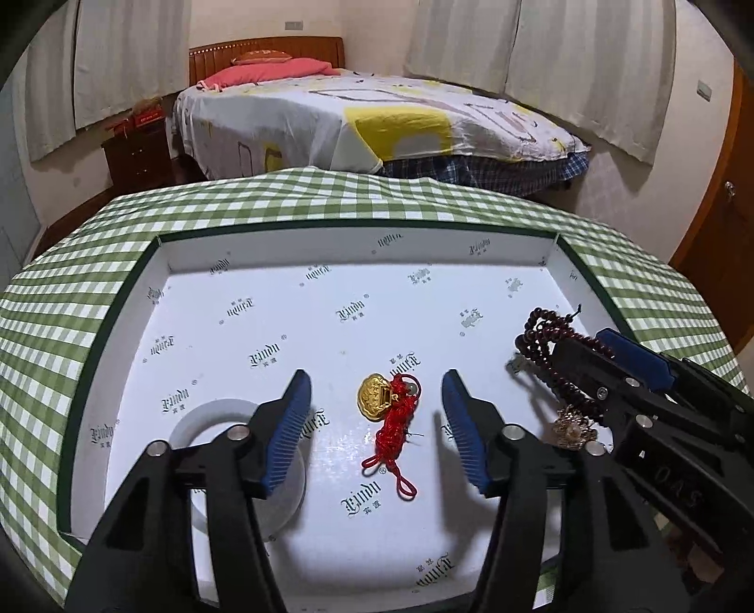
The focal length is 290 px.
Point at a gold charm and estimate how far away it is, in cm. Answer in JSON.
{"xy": [375, 394], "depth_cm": 12.8}
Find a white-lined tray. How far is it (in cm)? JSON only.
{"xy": [221, 316], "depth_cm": 16.1}
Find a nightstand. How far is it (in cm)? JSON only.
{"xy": [145, 171], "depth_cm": 123.8}
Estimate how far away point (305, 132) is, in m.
0.387
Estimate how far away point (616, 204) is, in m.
1.045
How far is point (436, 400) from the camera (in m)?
0.138
